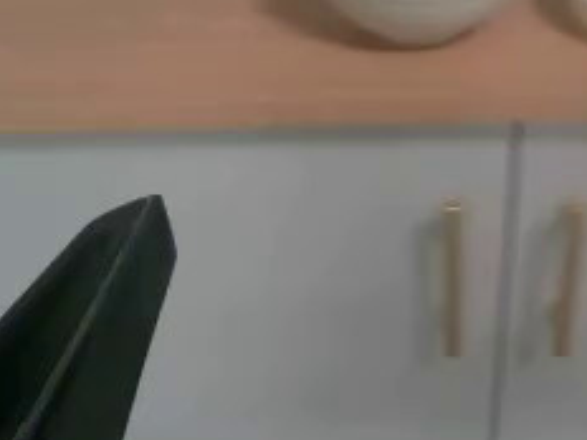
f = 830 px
Give a pixel on any cabinet doors, and its distance along the optical axis in mm.
[497, 297], 545mm
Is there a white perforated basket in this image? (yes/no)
No.
What is the distance between the camera and the surface at [332, 269]? Tell me briefly.
Maybe 536mm.
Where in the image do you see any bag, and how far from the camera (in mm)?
I don't see any bag in this image.
